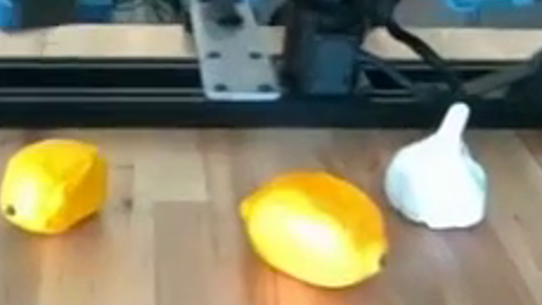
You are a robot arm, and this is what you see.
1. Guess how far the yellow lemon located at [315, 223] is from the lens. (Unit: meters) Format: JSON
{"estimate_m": 0.377}
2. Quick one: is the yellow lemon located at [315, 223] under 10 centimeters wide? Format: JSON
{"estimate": true}
